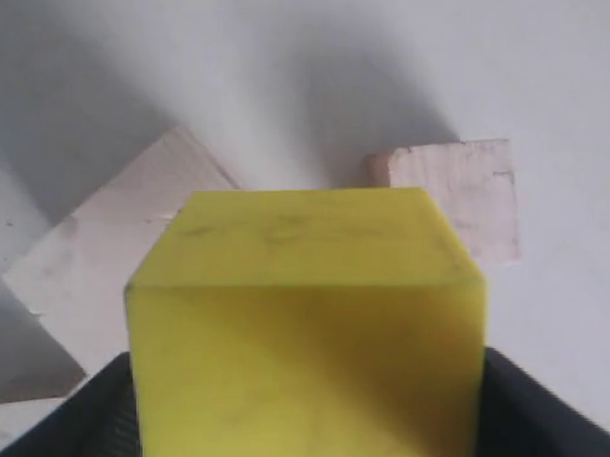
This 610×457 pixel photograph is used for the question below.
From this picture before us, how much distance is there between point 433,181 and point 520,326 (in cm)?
10.2

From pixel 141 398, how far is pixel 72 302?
0.408 ft

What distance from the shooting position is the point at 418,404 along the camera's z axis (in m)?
0.095

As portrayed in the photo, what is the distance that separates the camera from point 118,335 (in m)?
0.208

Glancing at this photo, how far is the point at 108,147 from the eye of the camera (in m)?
0.286

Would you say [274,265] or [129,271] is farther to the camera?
[129,271]

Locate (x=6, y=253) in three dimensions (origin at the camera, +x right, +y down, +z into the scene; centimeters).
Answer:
(-13.9, 1.2, 28.6)

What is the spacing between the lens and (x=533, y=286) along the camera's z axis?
0.298 meters

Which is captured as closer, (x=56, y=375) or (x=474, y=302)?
(x=474, y=302)

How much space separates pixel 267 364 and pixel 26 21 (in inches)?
9.94

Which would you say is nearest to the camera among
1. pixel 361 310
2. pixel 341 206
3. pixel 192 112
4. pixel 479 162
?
pixel 361 310

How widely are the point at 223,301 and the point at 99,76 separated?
0.227 metres

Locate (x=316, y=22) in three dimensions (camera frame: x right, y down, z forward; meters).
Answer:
(0.006, -0.097, 0.288)

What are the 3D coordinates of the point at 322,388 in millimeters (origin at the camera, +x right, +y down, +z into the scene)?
(3, 25, 94)

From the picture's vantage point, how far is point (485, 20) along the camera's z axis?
29.3 centimetres

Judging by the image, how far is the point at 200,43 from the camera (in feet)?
0.937

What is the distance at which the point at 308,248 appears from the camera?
10.6cm

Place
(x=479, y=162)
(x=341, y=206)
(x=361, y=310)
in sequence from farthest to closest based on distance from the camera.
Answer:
(x=479, y=162), (x=341, y=206), (x=361, y=310)

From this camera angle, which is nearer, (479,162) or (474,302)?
(474,302)

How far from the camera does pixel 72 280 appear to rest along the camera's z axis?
0.206m

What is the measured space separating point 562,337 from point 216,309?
0.254m

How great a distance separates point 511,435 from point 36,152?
25.7cm

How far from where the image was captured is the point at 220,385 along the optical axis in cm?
9.3
